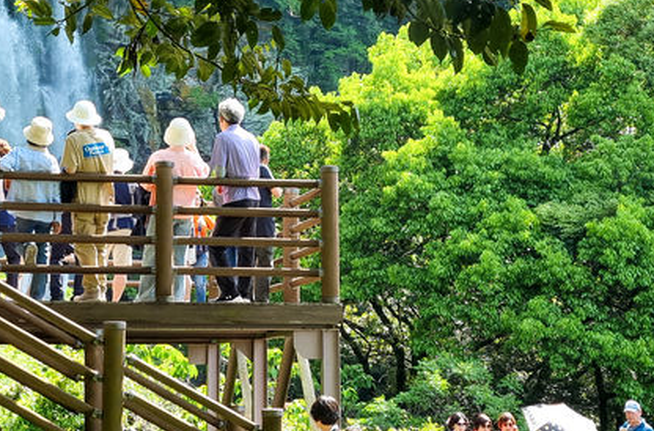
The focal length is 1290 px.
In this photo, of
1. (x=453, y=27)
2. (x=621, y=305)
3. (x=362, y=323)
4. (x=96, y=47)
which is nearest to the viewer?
(x=453, y=27)

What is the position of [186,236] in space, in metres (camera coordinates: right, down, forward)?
(-1.09, 0.17, 9.99)

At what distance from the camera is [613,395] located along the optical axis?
85.3ft

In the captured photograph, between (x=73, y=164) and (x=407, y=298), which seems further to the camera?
(x=407, y=298)

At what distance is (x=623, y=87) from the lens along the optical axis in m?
26.9

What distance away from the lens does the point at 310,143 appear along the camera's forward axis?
93.5 ft

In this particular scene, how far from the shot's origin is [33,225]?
10.0m

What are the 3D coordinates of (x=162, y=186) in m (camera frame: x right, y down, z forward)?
(-1.22, -0.22, 9.56)

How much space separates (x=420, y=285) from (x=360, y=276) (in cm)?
128

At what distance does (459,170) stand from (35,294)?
673 inches

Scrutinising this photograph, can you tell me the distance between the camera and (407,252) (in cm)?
2707

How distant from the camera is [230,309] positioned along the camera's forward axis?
9967mm

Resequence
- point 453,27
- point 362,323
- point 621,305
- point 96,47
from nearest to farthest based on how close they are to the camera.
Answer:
point 453,27
point 621,305
point 362,323
point 96,47

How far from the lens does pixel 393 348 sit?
95.6 feet

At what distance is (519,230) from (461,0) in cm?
2135

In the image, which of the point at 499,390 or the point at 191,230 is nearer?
the point at 191,230

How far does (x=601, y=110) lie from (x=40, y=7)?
74.2 feet

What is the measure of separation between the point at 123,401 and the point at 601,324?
17.9 m

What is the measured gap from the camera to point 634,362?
23.8 m

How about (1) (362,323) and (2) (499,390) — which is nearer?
(2) (499,390)

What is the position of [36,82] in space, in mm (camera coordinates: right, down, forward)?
(-8847, -4053, 39001)

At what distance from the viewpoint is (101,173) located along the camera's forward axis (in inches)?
381

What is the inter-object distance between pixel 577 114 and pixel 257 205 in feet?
58.4
